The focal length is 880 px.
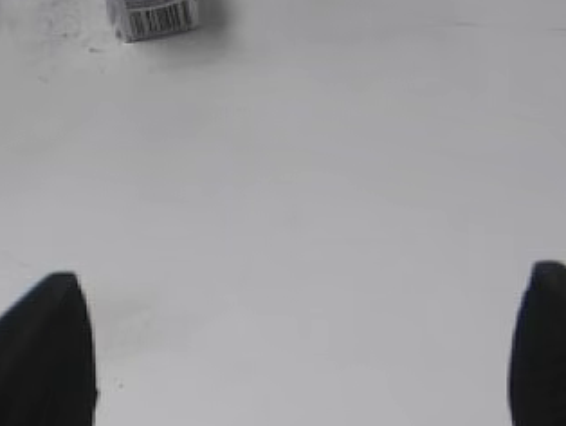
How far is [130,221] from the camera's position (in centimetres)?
38.6

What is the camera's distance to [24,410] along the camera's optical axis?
0.314ft

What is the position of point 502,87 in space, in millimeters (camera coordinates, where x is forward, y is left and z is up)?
(429, -108, 62)

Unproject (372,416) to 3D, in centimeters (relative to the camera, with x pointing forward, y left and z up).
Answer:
(32.8, -3.3, -7.4)

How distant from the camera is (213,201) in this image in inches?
15.40

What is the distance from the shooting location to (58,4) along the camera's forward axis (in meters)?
0.48

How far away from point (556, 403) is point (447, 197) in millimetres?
288

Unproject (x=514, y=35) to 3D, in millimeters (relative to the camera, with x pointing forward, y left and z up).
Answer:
(452, -121, 92)

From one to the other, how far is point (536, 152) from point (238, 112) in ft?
0.46

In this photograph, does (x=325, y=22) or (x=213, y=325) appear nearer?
(x=213, y=325)

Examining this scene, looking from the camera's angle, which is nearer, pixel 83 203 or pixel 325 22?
pixel 83 203

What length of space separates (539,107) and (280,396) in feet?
0.63

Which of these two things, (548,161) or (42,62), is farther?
(42,62)

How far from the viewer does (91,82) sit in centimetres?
44.0

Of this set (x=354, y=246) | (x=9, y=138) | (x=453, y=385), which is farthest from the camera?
(x=9, y=138)

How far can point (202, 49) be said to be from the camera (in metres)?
0.45

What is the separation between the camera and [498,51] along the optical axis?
1.460 feet

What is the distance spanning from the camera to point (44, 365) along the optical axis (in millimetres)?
101

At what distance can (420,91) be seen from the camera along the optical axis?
1.406 ft

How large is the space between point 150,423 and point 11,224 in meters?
0.12

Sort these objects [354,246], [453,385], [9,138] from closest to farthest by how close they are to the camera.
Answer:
[453,385] → [354,246] → [9,138]

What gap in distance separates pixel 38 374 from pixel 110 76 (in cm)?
35.7

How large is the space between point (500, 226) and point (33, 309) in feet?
0.98
